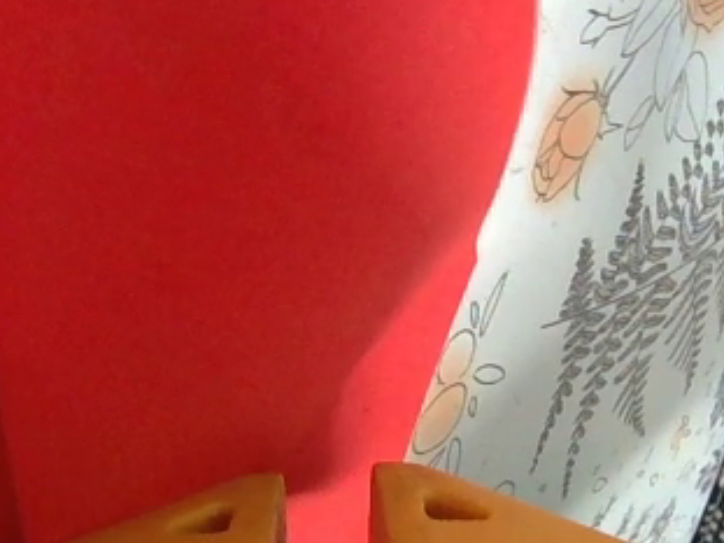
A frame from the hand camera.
- Camera distance of the surface at (692, 311)? Roughly is fine.
- 23 centimeters
- Camera distance of the surface at (403, 173)? Roughly is fine.
- 9 centimeters
- Which one's further back, the surface at (457, 271) or the surface at (292, 245)?
- the surface at (457, 271)
- Tell me the distance from the camera to the surface at (403, 120). Roughly is fine.
- 9 centimeters
